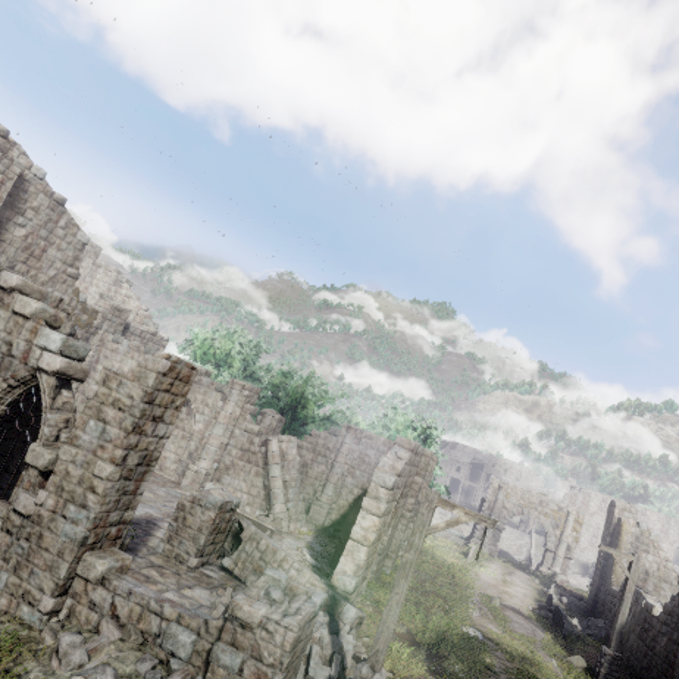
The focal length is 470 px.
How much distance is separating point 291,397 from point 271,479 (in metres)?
9.71

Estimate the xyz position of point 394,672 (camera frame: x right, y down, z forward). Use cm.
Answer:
(141, 842, 1127)

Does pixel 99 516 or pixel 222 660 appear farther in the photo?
pixel 99 516

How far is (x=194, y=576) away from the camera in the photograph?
43.9 feet

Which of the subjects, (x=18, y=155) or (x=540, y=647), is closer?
(x=540, y=647)

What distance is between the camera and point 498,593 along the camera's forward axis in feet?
78.8

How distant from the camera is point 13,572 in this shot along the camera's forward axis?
9568mm

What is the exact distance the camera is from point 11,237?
22.8m

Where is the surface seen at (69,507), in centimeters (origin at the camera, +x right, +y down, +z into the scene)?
(-535, 342, 969)

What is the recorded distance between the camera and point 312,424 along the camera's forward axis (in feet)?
113

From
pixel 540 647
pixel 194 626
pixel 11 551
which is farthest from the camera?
pixel 540 647

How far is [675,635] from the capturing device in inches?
641

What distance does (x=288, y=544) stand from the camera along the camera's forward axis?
66.2ft

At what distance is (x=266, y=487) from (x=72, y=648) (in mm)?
15647

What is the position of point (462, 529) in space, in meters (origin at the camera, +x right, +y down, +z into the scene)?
(16.40, 25.47, 59.80)

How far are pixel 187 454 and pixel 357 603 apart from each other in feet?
43.4

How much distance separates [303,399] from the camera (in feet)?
115

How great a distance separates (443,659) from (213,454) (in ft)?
49.5

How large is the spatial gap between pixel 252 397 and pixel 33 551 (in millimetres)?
16223

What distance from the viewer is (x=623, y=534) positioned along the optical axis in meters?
25.9

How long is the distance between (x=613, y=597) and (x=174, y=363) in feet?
86.7

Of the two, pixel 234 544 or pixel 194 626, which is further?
pixel 234 544

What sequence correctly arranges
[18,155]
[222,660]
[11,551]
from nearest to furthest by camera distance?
[222,660], [11,551], [18,155]
